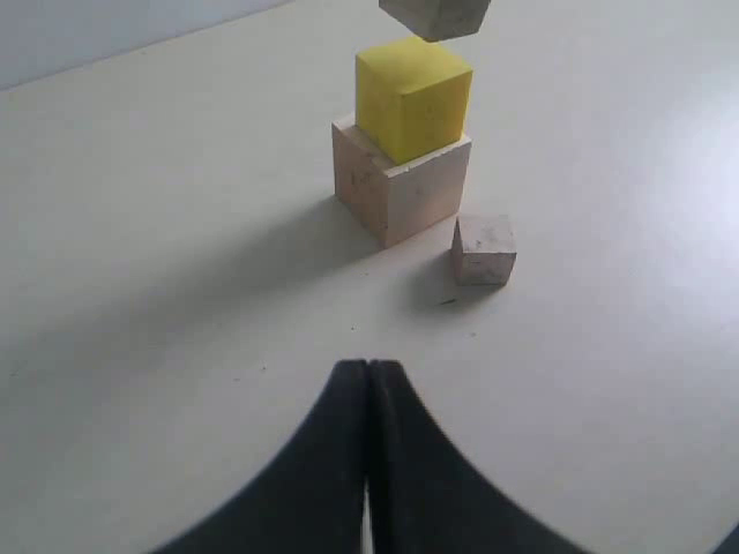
(1) Suppose the small cube located at (483, 247) and a cup placed at the exact middle of the image trade positions. Which way does the cup travel, left or right?
Solution: Right
(2) Seen through the back of a slide of this image, which side holds the small cube located at (483, 247), right or left?
Solution: Left
